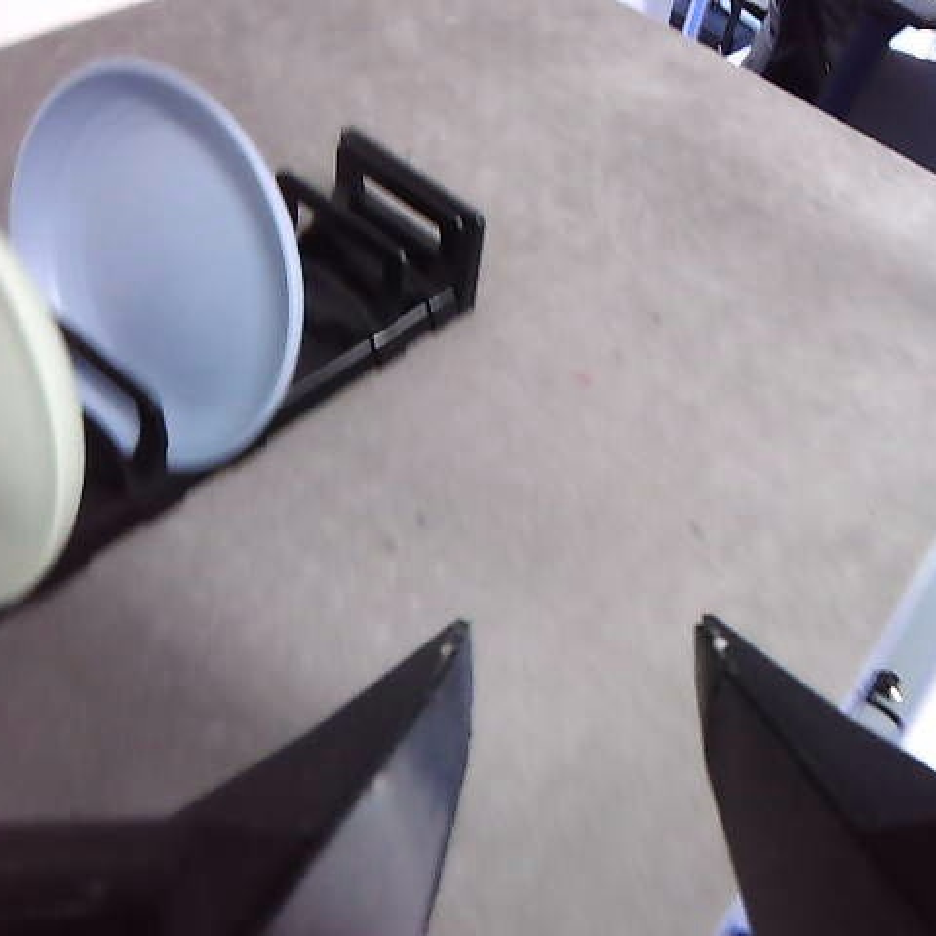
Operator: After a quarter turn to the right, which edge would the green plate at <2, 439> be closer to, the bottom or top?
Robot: top
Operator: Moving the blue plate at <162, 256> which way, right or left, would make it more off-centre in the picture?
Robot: left
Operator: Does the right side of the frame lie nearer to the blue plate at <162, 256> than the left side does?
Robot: no
